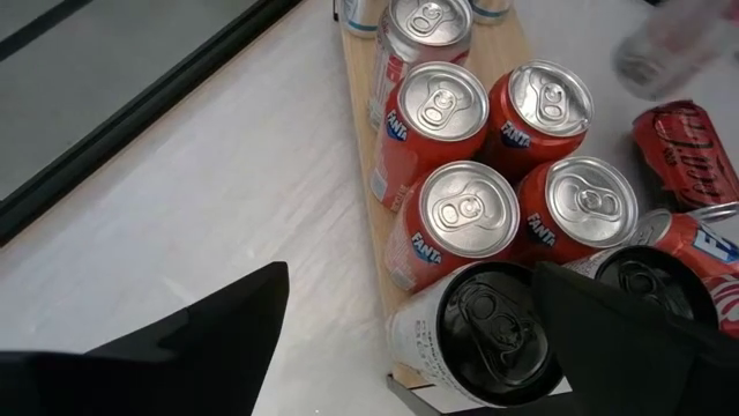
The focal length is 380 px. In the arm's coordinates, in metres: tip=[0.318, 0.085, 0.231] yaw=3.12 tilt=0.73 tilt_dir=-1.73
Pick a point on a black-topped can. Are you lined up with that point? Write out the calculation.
Black-topped can: at (491, 329)
Spot straight below the gripper: (353, 330)
Offset right in the picture ≈ 0.040 m
Offset up in the picture ≈ -0.013 m
Picture right, in the arm's axes = (cos(yaw), sin(yaw)) = (cos(3.12), sin(3.12)) = (-1.000, 0.022)
Picture up, in the arm's axes = (-sin(yaw), cos(yaw)) = (-0.022, -1.000)
Move = offset right × picture right + offset up × picture up = 0.040 × (-1.000, 0.022) + (-0.013) × (-0.022, -1.000) = (-0.040, 0.014) m
New position = tip + move = (0.318, 0.085) + (-0.040, 0.014) = (0.278, 0.099) m
Length of the move = √((-0.040)² + 0.014²) = 0.042 m
Lined up (within 0.02 m)? 0.042 ≥ 0.02, so no
